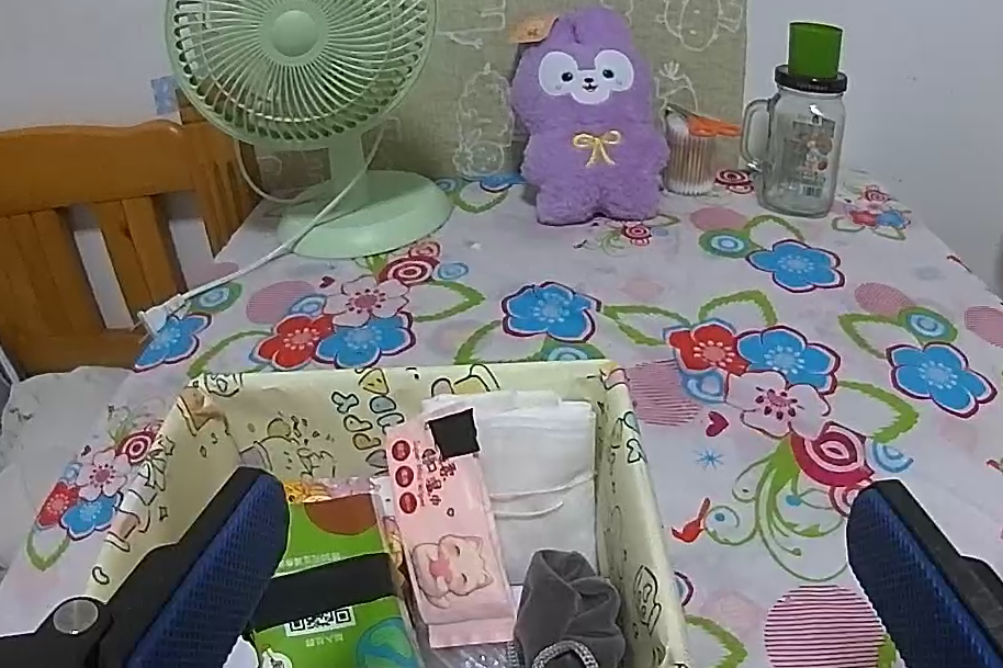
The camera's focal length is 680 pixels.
**Question:** Grasp planning: width of the purple plush toy? A rough figure will do.
**Answer:** The purple plush toy is approximately 125 millimeters in width.

**Question:** How far off is the purple plush toy from whoever took this picture? A rough figure will do.
**Answer:** The camera sees the purple plush toy at a depth of 620 millimeters.

**Question:** Find the distance between the pink packet seen at (x=443, y=518) and the green packet seen at (x=358, y=641). A rough figure will do.
**Answer:** The real-world distance between the pink packet seen at (x=443, y=518) and the green packet seen at (x=358, y=641) is approximately 64 millimeters.

**Question:** Work out which of the pink packet seen at (x=443, y=518) and the green packet seen at (x=358, y=641) is closer to the camera.
**Answer:** Between the green packet seen at (x=358, y=641) and the pink packet seen at (x=443, y=518), the nearer to the camera turns out to be the green packet.

